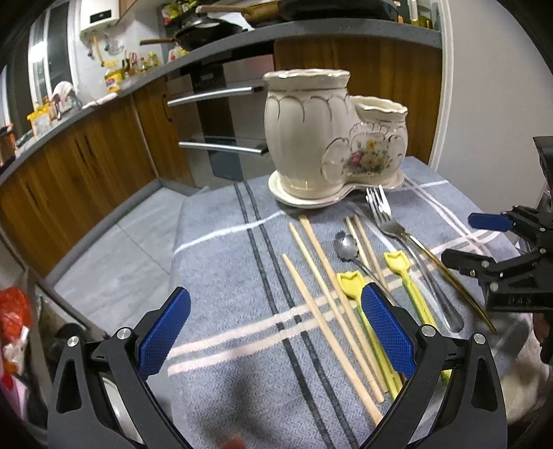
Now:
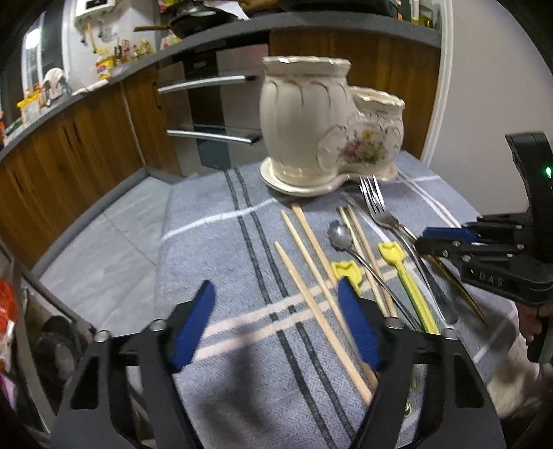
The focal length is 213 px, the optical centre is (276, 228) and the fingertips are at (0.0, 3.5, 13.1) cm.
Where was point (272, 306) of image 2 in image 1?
[279, 316]
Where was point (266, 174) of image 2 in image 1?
[274, 187]
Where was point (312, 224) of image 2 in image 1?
[319, 235]
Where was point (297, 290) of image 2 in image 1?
[303, 301]
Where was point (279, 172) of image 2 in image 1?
[286, 185]
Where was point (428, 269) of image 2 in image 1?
[433, 278]
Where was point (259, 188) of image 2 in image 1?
[267, 201]
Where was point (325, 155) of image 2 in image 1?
[329, 168]
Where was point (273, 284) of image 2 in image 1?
[280, 294]
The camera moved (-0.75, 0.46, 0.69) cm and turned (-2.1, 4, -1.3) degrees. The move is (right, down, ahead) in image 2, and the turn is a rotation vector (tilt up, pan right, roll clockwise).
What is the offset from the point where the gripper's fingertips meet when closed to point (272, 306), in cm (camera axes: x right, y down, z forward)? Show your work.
Match in image 1: (279, 316)
Lens distortion: small
Corrected for the turn = (279, 316) rotated by (2.1, -4, 1.3) degrees = (262, 307)
Parallax in x = 262 − 272 = -10 px
Pixels from centre = 262 − 276 = -14 px
Depth = (focal length × move right − pixels from centre × move ahead) ÷ parallax = (213 × (-0.75) − (-14) × 0.69) ÷ (-10) = (-159.75 − (-9.66)) ÷ (-10) = -150.09 ÷ (-10) = 15.0 cm
Right of the camera ≈ -0.3 cm
Down from the camera ≈ 5.8 cm
Offset = (right, down, depth) − fingertips = (-0.3, 5.8, 15.0) − (0.0, 3.5, 13.1) = (-0.3, 2.3, 1.9) cm
If I closed now, would that point be between the fingertips? no
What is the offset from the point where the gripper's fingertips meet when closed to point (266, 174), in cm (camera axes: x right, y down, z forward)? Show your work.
Match in image 1: (274, 187)
Lens distortion: small
Corrected for the turn = (274, 187) rotated by (2.1, -4, 1.3) degrees = (260, 179)
Parallax in x = 260 − 266 = -6 px, too small to triangulate
Depth ≈ 24.2 cm
Right of the camera = (x − centre x) × depth ÷ focal length = (266 − 276) × 24.2 ÷ 213 = -1.1 cm
Down from the camera = (y − centre y) × depth ÷ focal length = (174 − 228) × 24.2 ÷ 213 = -6.1 cm
Offset = (right, down, depth) − fingertips = (-1.1, -6.1, 24.2) − (0.0, 3.5, 13.1) = (-1.1, -9.6, 11.1) cm
If I closed now, would that point be between the fingertips? no
